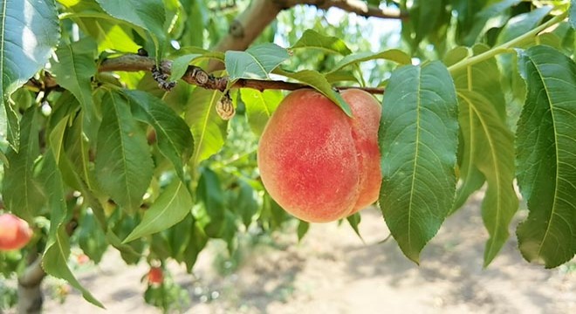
Question: Could you estimate how far the green leaf at <417, 153> is from the camera in centimeters? Answer in a sentence.
Answer: The distance between the lens and the green leaf at <417, 153> is 47.0 cm.

Question: How long is the green leaf at <417, 153>, as best you can tell in centimeters? Answer in a sentence.
Answer: Physically, the green leaf at <417, 153> is about 10.0 cm in length.

Question: How far are the green leaf at <417, 153> and the ripe peach at <322, 155> from each other in centimeters? Answer in a sentence.
Answer: The 3D distance between the green leaf at <417, 153> and the ripe peach at <322, 155> comes to 6.3 cm.

Question: How wide should I open the fingers to get around the ripe peach at <322, 155> in centimeters? Answer in a sentence.
Answer: The estimated width of the ripe peach at <322, 155> is 7.5 cm.

Question: 5.3 cm wide hole, the green leaf at <417, 153> pass or not
Yes or no?
Answer: Yes

Question: Looking at this photo, what's the depth of the ripe peach at <322, 155> in centimeters? Answer in a sentence.
Answer: The z-distance from the camera to the ripe peach at <322, 155> is 51.1 cm.

